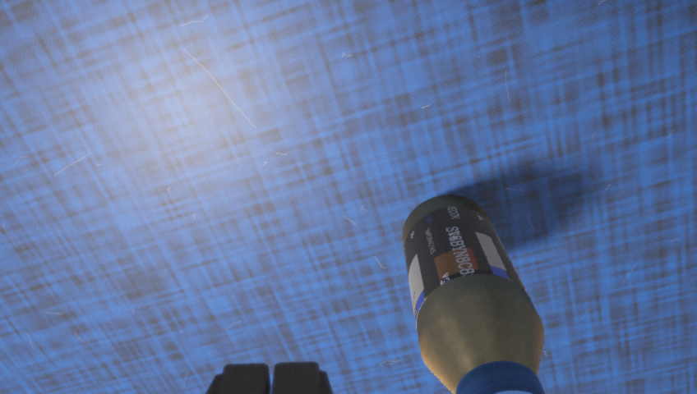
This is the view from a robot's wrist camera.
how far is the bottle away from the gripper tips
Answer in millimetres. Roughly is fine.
117 millimetres
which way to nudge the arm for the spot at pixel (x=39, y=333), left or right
Left
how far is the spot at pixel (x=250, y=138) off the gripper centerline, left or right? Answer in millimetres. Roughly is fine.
31 millimetres to the left
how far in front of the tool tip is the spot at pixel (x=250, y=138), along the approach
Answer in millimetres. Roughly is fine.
179 millimetres
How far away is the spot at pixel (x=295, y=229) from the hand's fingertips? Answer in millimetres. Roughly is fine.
193 millimetres
